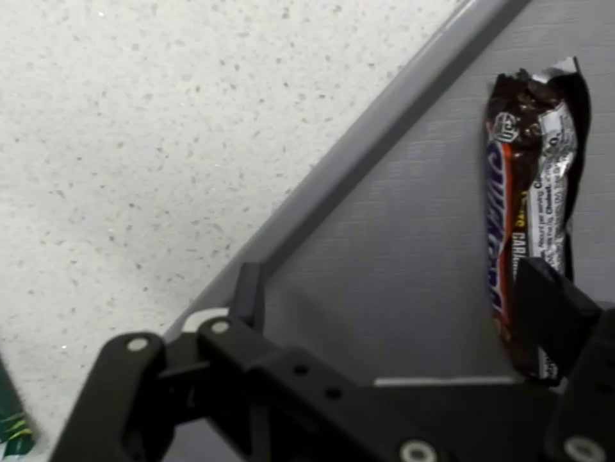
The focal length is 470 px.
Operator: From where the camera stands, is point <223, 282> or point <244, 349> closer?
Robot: point <244, 349>
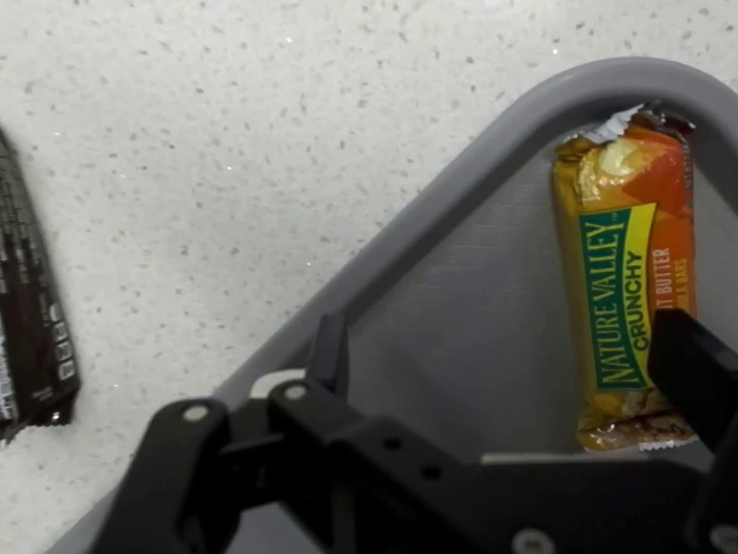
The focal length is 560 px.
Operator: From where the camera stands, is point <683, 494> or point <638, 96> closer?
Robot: point <683, 494>
